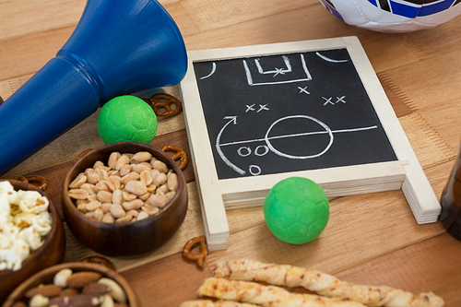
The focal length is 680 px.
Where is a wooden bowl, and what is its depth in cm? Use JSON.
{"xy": [127, 230], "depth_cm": 57.3}
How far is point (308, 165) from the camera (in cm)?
66.8
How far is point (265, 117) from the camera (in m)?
0.711
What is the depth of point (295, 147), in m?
0.684
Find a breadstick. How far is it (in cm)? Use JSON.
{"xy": [265, 294], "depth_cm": 57.2}
